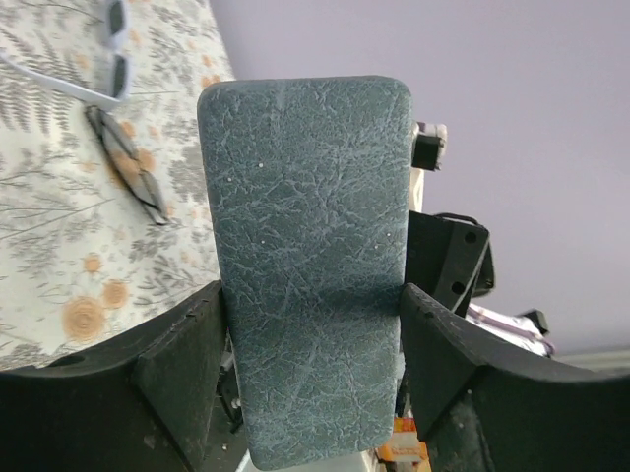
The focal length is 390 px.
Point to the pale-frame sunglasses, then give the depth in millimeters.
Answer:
(120, 77), 426 millimeters

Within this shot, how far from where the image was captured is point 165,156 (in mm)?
507

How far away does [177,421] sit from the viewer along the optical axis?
3.62 inches

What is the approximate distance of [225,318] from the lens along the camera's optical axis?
137 millimetres

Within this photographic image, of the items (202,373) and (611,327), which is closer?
(202,373)

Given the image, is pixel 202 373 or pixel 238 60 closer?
pixel 202 373

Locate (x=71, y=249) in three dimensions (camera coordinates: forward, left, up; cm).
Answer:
(35.5, 22.8, -0.9)

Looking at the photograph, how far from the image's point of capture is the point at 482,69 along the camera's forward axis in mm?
669

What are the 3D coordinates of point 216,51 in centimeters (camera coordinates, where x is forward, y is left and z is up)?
(70.1, 18.4, 34.6)

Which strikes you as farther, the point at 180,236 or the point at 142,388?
the point at 180,236

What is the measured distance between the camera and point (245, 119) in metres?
0.116

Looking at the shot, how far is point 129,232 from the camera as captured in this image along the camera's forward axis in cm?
42.3

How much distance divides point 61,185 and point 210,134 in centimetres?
32.2

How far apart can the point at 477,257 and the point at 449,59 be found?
22.68 inches

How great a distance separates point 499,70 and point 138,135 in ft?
1.959

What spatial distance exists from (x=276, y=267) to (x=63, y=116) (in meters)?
0.367

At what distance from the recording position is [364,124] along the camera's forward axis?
4.81 inches

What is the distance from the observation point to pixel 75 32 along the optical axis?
414mm
